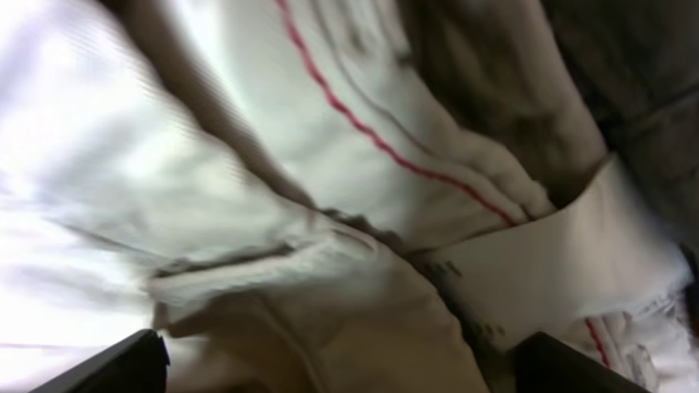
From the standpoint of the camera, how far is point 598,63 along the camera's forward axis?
5.8 cm

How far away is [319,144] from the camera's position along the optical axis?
63mm

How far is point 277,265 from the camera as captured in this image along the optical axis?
0.078 meters

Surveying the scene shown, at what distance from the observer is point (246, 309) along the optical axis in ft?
0.305

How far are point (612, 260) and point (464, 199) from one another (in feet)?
0.104

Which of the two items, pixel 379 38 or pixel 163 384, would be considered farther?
pixel 163 384

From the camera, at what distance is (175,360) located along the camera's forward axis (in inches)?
3.87

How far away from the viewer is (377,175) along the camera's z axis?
0.221ft

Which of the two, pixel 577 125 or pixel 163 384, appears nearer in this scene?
pixel 577 125

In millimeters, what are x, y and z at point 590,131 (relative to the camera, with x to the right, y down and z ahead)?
(37, -10, 64)

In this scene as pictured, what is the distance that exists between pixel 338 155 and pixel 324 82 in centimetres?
1.2

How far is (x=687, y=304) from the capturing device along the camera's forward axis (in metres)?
0.091

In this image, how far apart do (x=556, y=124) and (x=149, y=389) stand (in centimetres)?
9.4

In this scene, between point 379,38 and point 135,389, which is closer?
point 379,38

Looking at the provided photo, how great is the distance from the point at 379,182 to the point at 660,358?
0.285 ft

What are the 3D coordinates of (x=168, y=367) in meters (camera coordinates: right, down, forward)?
(-0.045, 0.042, 0.098)

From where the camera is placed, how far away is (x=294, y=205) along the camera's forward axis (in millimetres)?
68

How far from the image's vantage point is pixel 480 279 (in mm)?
80

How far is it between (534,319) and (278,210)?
57mm

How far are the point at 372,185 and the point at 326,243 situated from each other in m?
0.014

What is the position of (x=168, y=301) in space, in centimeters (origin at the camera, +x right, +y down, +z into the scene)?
(-4.0, 2.3, 8.8)
